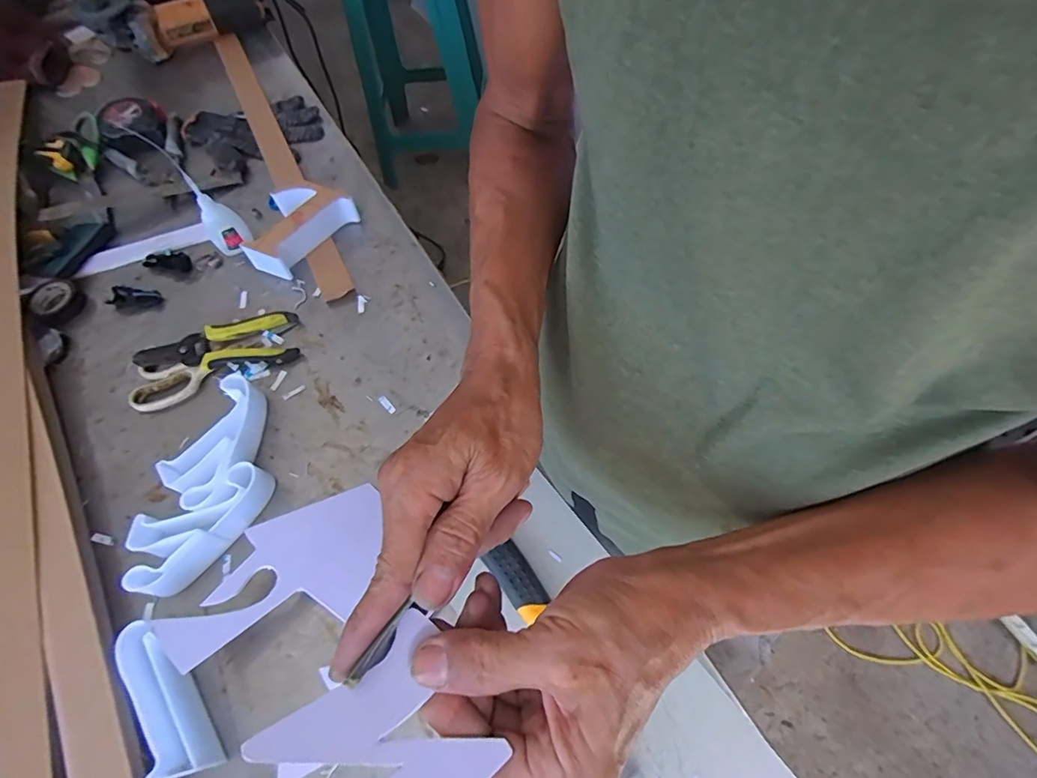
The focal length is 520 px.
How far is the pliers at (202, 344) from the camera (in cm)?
59.5
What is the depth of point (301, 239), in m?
0.63
